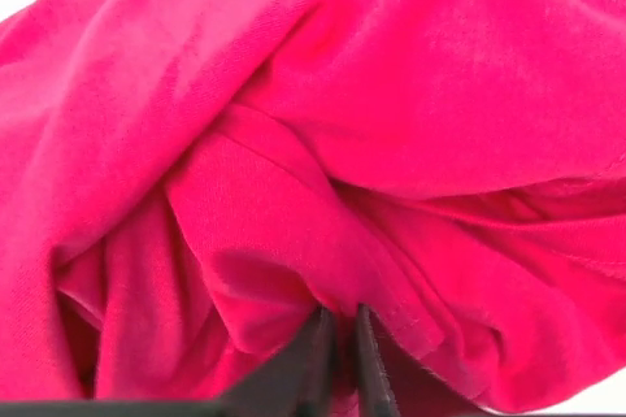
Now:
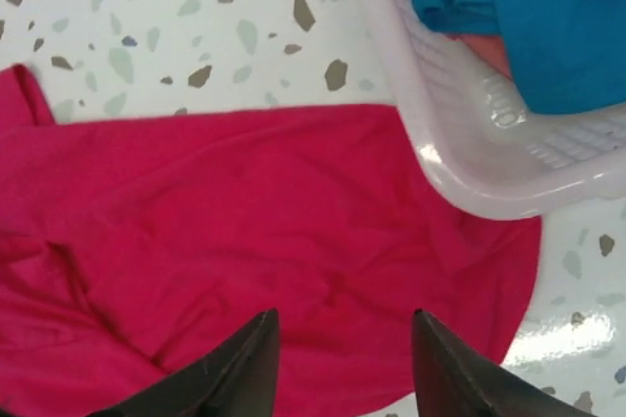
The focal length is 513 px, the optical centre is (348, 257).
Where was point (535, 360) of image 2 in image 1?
out of view
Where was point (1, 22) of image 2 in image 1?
out of view
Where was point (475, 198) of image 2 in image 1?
out of view
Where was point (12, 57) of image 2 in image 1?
out of view
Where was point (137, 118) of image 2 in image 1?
out of view
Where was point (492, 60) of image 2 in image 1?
out of view
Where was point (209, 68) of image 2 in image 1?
out of view
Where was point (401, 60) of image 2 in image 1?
out of view
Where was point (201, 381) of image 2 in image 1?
on the gripper
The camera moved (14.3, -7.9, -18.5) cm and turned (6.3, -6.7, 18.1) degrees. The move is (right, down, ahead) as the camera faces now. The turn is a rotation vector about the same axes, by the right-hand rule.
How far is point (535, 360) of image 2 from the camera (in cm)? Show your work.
Same point in image 1: out of view, so can't triangulate
Estimated depth ~ 31.4 cm
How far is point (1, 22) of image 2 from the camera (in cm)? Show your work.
Same point in image 1: out of view, so can't triangulate
Estimated depth ~ 35.6 cm
